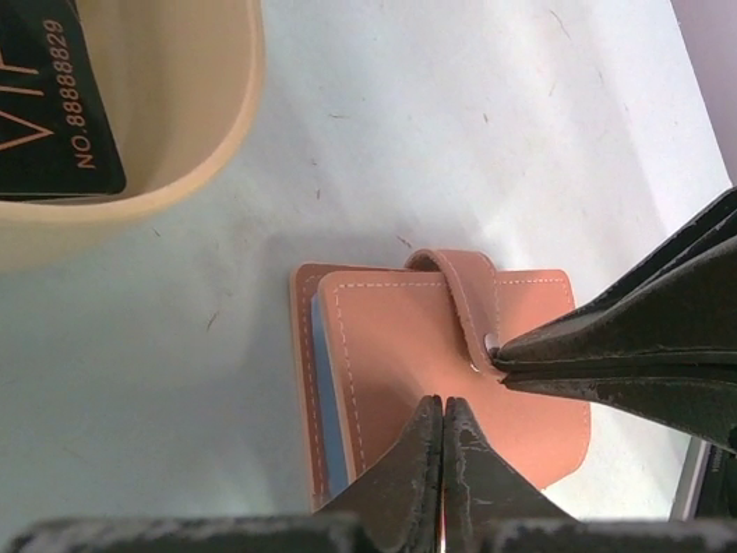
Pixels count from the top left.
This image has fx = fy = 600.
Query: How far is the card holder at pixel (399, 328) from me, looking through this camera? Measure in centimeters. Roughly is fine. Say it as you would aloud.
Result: fifteen centimetres
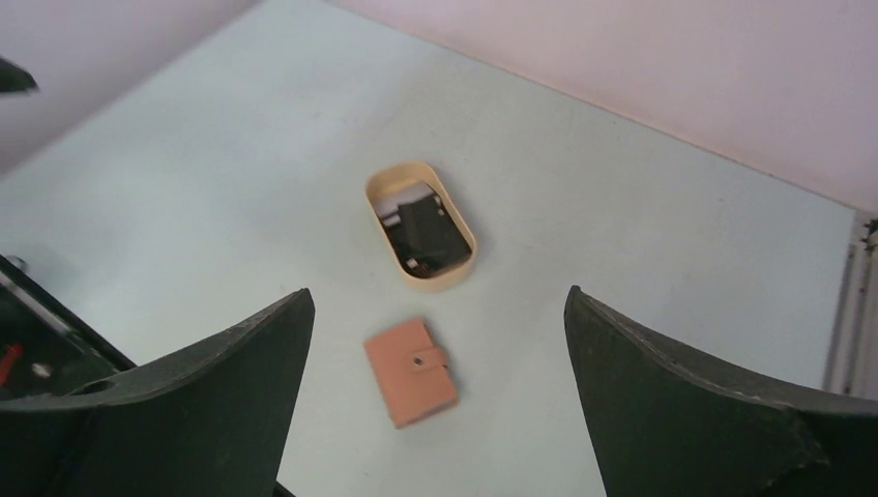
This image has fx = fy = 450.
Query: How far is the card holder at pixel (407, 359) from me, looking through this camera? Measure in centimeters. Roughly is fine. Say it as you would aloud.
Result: fifty centimetres
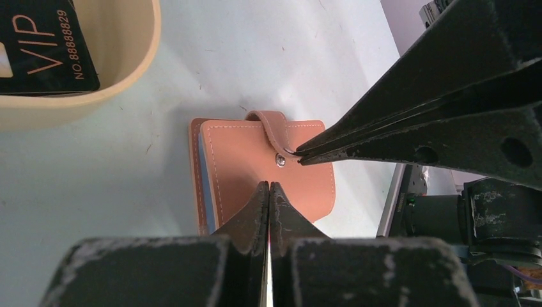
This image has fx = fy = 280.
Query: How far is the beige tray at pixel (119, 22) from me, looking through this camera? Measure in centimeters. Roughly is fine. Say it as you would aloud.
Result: eleven centimetres
